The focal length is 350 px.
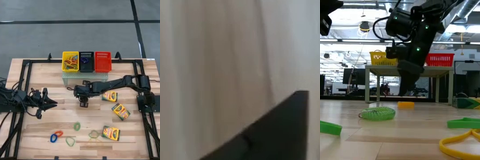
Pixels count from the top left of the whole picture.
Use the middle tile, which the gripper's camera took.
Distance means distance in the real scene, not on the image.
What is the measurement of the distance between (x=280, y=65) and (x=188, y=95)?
37 millimetres

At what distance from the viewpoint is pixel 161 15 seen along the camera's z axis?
144mm

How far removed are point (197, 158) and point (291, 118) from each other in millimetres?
71

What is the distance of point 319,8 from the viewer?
14.1 centimetres

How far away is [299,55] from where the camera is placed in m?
0.14

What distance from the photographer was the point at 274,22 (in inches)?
5.61

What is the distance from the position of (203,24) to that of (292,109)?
66 millimetres

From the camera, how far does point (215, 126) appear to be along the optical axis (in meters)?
0.15

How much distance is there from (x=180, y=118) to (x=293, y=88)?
0.04 m

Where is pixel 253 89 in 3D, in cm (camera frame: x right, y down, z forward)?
(0.6, 0.4, 14.5)

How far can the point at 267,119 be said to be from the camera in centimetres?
8.6

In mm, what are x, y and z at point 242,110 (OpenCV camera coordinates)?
(2, 12, 145)

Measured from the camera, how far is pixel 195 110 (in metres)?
0.15

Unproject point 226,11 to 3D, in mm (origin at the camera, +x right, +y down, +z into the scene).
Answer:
(-5, -27, 143)

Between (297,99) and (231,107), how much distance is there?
51mm

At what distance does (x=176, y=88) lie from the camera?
14.6cm

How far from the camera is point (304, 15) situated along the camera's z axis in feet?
0.47
